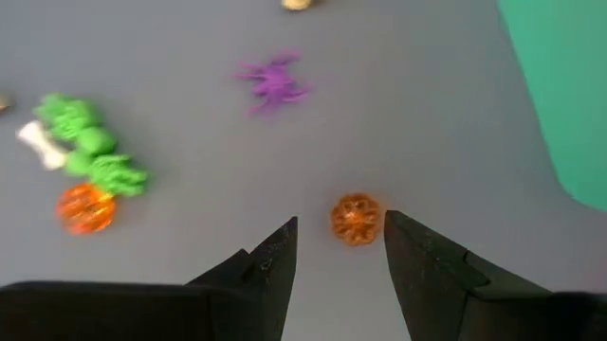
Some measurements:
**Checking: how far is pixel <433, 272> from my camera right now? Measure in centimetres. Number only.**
7.0

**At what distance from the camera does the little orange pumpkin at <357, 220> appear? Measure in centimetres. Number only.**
13.1

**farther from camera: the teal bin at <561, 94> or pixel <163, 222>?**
pixel <163, 222>

